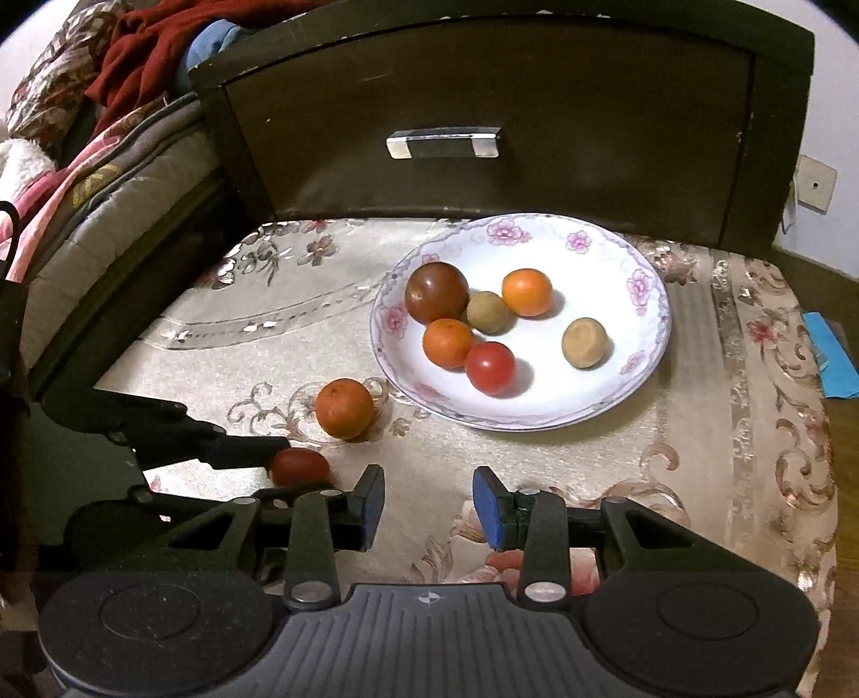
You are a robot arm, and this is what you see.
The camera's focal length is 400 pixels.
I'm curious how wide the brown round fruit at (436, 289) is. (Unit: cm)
Approximately 4.0 centimeters.
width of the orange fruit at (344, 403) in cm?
Approximately 3.5 centimeters.
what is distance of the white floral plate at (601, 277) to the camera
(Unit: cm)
Approximately 25.0 centimeters.
